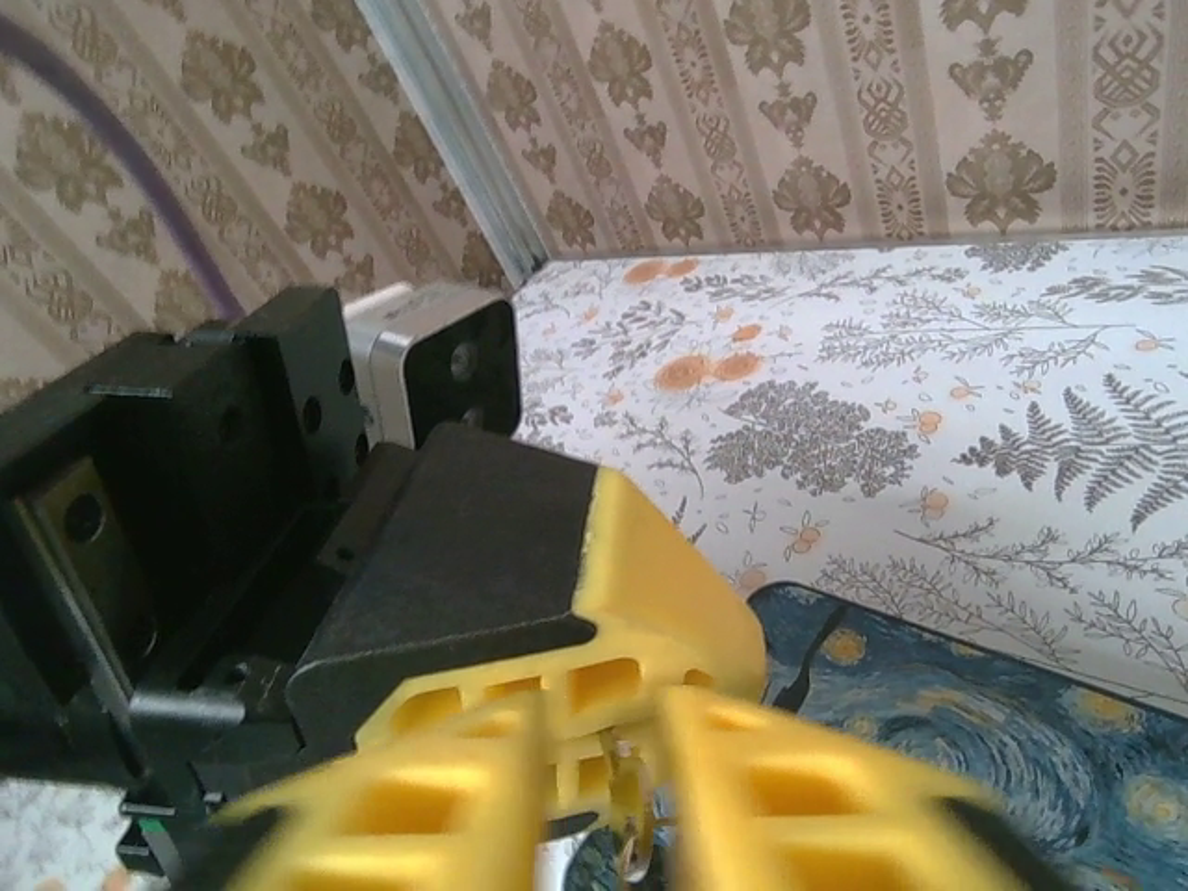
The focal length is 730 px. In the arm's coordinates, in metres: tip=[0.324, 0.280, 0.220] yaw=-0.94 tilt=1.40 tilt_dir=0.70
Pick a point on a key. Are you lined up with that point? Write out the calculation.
Key: at (628, 821)
Going straight down, the gripper lands: below the image
Gap right in the image ~ -0.011 m
Gap up in the image ~ 0.004 m
Image right, in the arm's axes = (cos(yaw), sin(yaw)) = (cos(-0.94), sin(-0.94)) = (0.590, -0.808)
Image up, in the arm's axes = (-sin(yaw), cos(yaw)) = (0.808, 0.590)
Move = gap right * image right + gap up * image up = -0.011 * (0.590, -0.808) + 0.004 * (0.808, 0.590) = (-0.003, 0.011) m
Target = tip + move = (0.324, 0.280) + (-0.003, 0.011) = (0.321, 0.291) m
Distance to move = sqrt((-0.003)**2 + 0.011**2) = 0.011 m
Lined up (within 0.02 m)? 0.011 < 0.02, so yes
